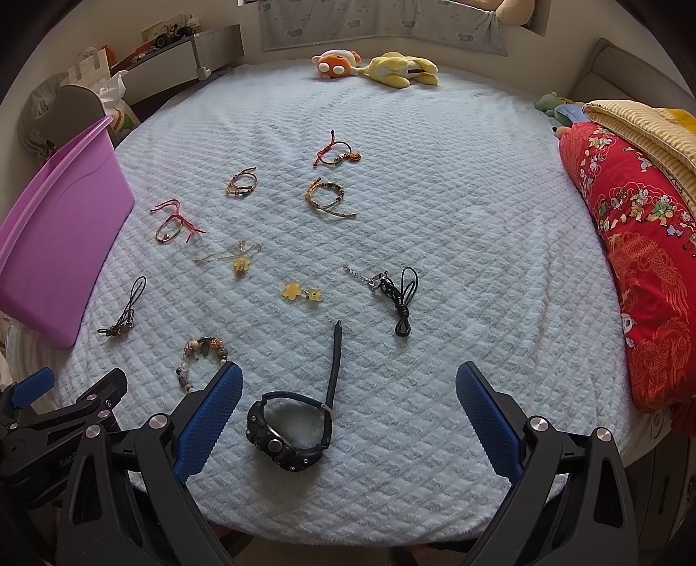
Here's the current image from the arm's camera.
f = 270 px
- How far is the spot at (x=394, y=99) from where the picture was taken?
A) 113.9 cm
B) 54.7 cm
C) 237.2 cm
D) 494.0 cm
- B
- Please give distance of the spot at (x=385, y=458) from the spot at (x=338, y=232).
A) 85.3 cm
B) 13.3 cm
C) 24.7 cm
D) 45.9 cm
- C
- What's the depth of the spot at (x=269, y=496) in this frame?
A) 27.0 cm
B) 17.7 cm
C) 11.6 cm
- B
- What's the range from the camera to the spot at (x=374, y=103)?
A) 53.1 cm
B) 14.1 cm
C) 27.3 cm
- A
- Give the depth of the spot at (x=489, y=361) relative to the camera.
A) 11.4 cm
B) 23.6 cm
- B
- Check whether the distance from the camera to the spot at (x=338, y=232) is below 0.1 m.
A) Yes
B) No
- B
